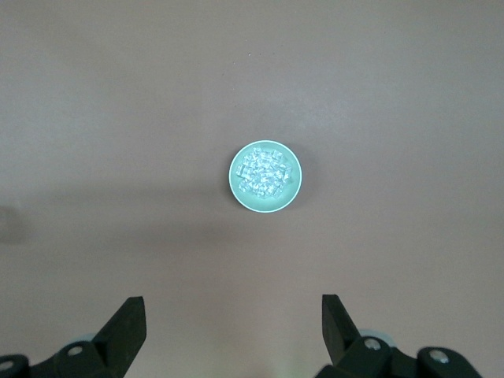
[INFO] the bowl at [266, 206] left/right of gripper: Right
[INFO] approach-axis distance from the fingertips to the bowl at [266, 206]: 42.7 centimeters
